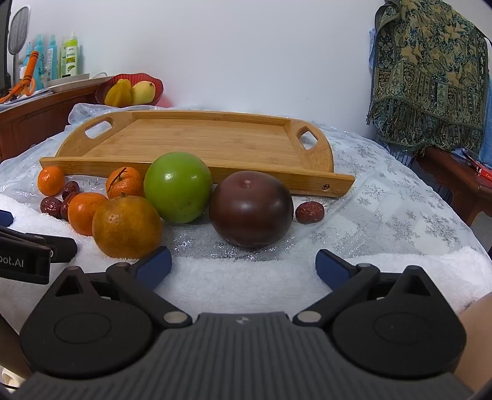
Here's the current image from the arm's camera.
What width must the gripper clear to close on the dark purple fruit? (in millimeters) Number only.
63

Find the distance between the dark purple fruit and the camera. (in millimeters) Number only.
152

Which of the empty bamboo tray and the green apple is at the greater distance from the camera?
empty bamboo tray

